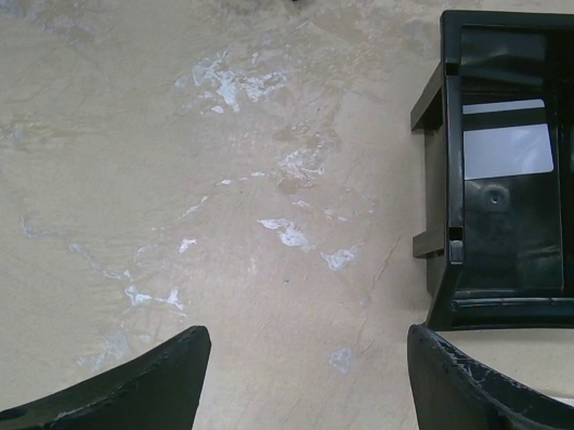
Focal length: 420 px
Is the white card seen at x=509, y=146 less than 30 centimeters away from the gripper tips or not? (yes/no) Yes
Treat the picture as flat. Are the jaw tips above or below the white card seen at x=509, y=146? Below
